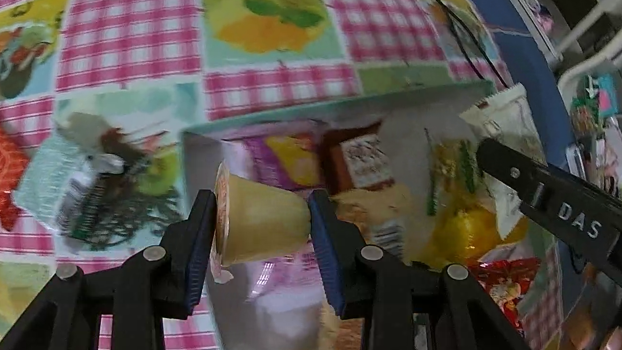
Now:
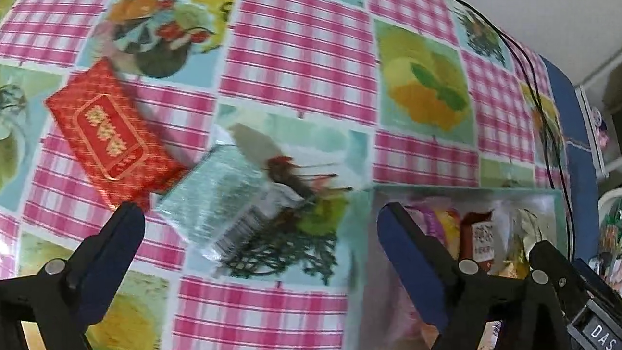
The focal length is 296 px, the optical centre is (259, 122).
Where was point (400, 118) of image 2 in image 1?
[233, 55]
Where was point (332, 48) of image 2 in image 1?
[152, 15]
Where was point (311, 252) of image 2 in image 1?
[155, 213]
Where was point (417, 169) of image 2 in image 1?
[265, 101]
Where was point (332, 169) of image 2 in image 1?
[162, 127]
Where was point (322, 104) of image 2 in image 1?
[143, 69]
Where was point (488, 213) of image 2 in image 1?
[370, 126]
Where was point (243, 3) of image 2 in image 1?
[73, 6]
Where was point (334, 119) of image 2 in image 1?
[156, 79]
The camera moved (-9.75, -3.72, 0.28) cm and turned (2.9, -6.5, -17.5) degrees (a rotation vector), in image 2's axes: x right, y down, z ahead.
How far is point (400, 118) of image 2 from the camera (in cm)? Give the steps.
Same point in image 1: (233, 55)
Lens distortion: too large to triangulate
Depth ≈ 22.6 cm
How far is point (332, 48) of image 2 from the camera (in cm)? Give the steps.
Same point in image 1: (152, 15)
Lens distortion: too large to triangulate
Depth ≈ 24.0 cm
